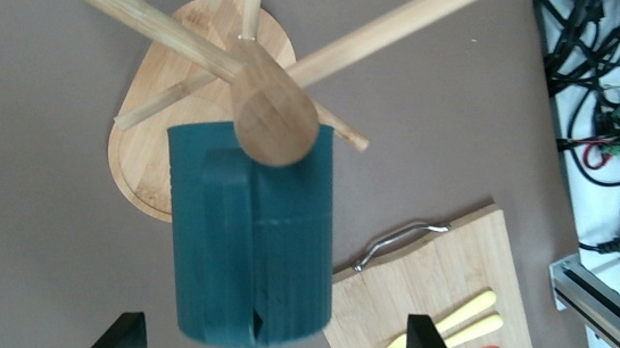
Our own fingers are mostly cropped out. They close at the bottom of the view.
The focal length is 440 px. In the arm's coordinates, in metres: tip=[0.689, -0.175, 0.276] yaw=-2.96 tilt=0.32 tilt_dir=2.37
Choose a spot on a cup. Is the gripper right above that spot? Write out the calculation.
Cup: pixel (250, 222)
Where the gripper would land: (272, 321)
Gap right in the picture ~ -0.006 m
Gap up in the picture ~ 0.044 m
Picture right, in the arm's axes = (cos(yaw), sin(yaw)) = (cos(-2.96), sin(-2.96)) = (-0.984, -0.181)
Picture up, in the arm's axes = (-sin(yaw), cos(yaw)) = (0.181, -0.984)
Move = gap right * picture right + gap up * picture up = -0.006 * (-0.984, -0.181) + 0.044 * (0.181, -0.984) = (0.014, -0.042) m
New position = tip + move = (0.689, -0.175) + (0.014, -0.042) = (0.703, -0.217) m
Distance to move = sqrt(0.014**2 + (-0.042)**2) = 0.044 m
Lined up (within 0.02 m)? 0.044 >= 0.02, so no
